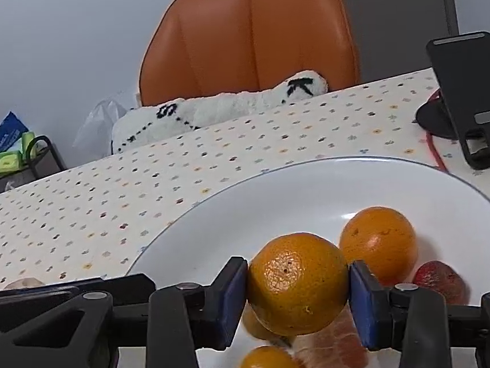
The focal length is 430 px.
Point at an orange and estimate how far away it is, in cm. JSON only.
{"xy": [299, 277], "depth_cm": 12.3}
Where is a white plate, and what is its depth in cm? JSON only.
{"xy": [461, 230], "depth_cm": 21.0}
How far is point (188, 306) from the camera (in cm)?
9.8
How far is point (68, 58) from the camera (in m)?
1.628
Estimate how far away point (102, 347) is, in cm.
7.2
